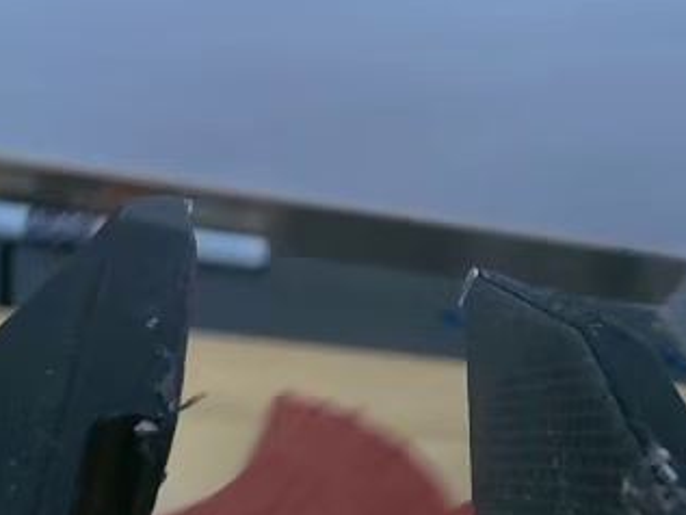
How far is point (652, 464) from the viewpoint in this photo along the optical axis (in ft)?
0.22

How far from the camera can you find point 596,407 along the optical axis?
75 mm

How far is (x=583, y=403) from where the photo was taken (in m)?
0.08

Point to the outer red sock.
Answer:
(304, 494)

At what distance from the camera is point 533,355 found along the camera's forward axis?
0.09 m

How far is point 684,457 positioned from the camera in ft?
0.23

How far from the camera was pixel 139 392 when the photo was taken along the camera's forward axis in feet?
0.21

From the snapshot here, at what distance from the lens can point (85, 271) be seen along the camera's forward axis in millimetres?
76

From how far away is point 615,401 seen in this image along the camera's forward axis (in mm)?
73
